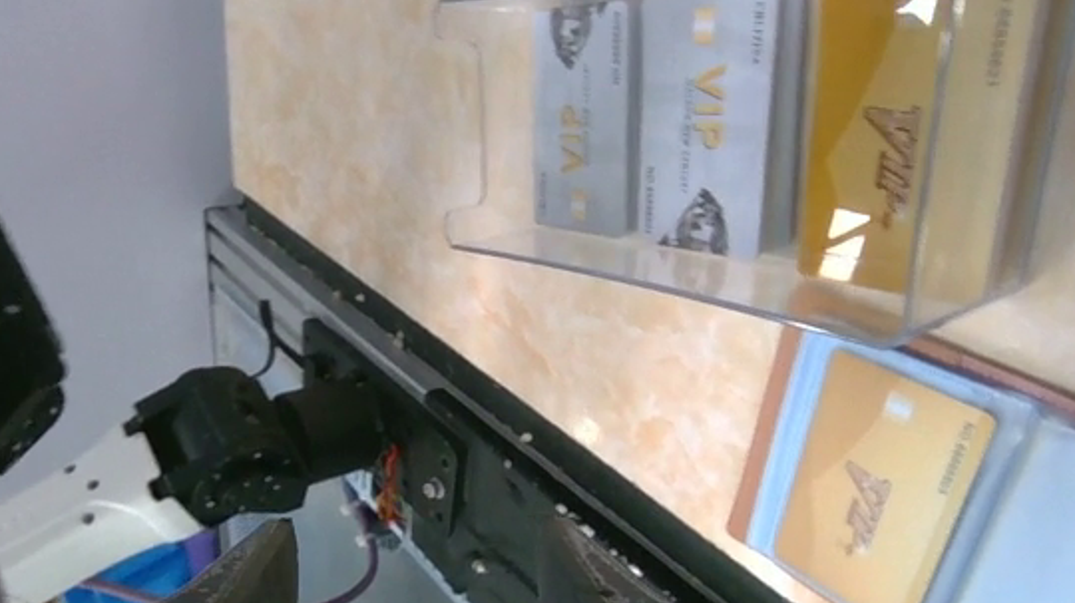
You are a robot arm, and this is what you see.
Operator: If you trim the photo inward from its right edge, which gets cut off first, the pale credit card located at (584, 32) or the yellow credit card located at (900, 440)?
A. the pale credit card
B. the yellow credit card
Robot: B
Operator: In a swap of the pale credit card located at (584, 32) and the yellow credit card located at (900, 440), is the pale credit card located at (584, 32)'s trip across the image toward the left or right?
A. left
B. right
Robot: B
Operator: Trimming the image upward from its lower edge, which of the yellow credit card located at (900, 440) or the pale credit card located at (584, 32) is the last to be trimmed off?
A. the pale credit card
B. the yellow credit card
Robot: A
